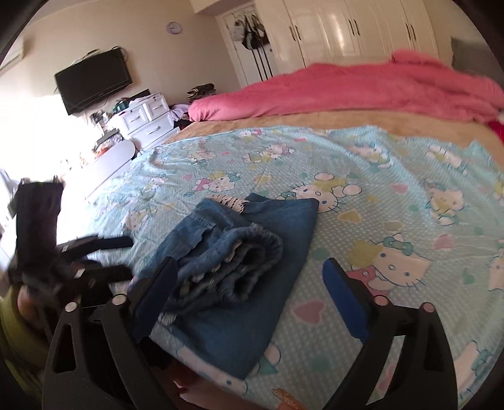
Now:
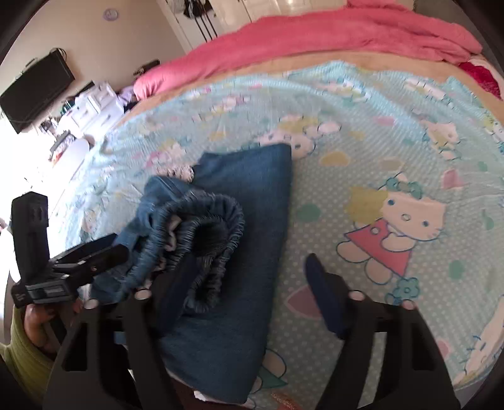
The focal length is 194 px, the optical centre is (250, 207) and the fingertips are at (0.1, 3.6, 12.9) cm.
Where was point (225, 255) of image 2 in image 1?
[259, 272]
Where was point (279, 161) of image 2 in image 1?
[309, 213]
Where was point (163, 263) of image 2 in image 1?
[218, 267]
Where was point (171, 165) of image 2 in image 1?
[222, 195]
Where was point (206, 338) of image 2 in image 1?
[230, 324]
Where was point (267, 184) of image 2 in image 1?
[296, 228]
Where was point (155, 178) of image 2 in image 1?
[211, 203]
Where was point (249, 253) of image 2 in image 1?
[274, 273]
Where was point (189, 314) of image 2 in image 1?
[219, 304]
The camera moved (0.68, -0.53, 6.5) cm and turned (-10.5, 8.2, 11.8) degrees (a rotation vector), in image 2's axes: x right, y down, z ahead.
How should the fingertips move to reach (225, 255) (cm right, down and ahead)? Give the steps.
Same point in image 1: (259, 272)
Lens distortion: small
Corrected for the turn = (259, 272) rotated by (10.5, -8.2, -11.8) degrees = (241, 234)
Parallax in y = 234 - 255 = -21 px
Pixels from centre = 234 - 207 = 27 px
Depth = (focal length * move down - pixels from centre * move ahead) / parallax = (194 * (-0.53) - 27 * 6.5) / (-21) = (-102.82 - 175.5) / (-21) = -278.32 / (-21) = 13.3 cm
Right of the camera = (x - centre x) * depth / focal length = (225 - 250) * 13.3 / 194 = -1.7 cm
Down from the camera = (y - centre y) * depth / focal length = (255 - 207) * 13.3 / 194 = 3.3 cm
Offset = (right, down, depth) - fingertips = (-1.7, 3.3, 13.3) - (0.1, 3.6, 12.9) = (-1.8, -0.3, 0.4) cm
Would the fingertips close on that exact spot? yes
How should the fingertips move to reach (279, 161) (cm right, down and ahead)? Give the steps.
Same point in image 1: (309, 213)
Lens distortion: small
Corrected for the turn = (309, 213) rotated by (10.5, -8.2, -11.8) degrees = (277, 169)
Parallax in y = 169 - 161 = 8 px, too small to triangulate
Depth by eye ~ 17.9 cm
Right of the camera ~ 2.8 cm
Down from the camera ~ -4.4 cm
Offset = (right, down, depth) - fingertips = (2.8, -4.4, 17.9) - (0.1, 3.6, 12.9) = (2.7, -8.0, 5.0) cm
Would the fingertips close on that exact spot? no
